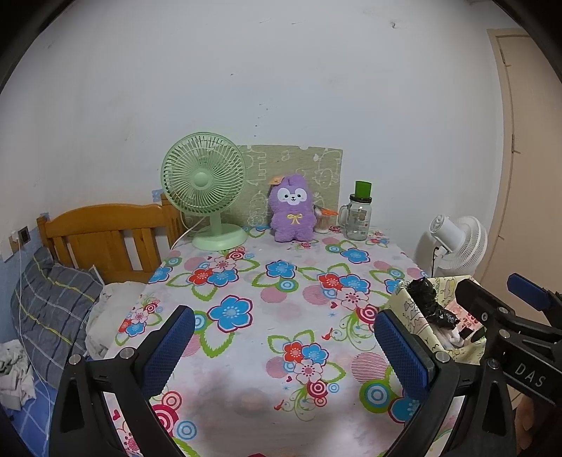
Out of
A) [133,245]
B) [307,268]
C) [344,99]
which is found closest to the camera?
[307,268]

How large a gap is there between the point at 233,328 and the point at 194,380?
0.119 meters

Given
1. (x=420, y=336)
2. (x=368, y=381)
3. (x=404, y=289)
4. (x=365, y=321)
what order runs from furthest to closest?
1. (x=365, y=321)
2. (x=404, y=289)
3. (x=368, y=381)
4. (x=420, y=336)

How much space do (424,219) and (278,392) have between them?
927 mm

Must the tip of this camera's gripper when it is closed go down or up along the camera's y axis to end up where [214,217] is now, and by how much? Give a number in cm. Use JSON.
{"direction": "up", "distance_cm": 11.9}

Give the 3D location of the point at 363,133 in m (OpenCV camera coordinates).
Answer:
(0.285, -0.400, 0.659)

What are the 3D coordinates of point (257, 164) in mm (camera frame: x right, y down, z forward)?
(-84, -269, 681)

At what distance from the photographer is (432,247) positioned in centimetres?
89.1

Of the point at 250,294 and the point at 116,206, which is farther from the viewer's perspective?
the point at 116,206

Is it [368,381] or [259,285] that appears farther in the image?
[259,285]

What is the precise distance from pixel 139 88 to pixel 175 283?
70.5cm

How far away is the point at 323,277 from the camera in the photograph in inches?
19.21

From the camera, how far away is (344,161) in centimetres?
70.0

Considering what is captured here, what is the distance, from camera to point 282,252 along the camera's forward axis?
59.2cm

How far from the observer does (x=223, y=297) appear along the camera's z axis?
0.414m

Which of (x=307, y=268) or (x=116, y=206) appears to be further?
(x=116, y=206)

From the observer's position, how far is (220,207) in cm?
53.2

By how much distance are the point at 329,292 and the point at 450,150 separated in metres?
0.885

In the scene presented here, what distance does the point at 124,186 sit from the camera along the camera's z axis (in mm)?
635

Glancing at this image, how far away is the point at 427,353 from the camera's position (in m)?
0.066

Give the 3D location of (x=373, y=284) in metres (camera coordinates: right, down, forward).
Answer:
(0.206, 0.088, 0.458)

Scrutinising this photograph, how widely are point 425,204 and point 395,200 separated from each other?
17.7 cm

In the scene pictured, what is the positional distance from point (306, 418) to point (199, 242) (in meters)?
0.539

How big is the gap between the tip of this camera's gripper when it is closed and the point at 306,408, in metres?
0.191

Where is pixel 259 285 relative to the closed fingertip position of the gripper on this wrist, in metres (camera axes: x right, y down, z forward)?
(-0.050, 0.051, 0.323)

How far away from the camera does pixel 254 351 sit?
300mm

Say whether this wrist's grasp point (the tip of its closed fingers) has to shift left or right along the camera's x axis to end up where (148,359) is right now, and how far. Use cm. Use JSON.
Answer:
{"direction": "left", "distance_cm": 5.2}
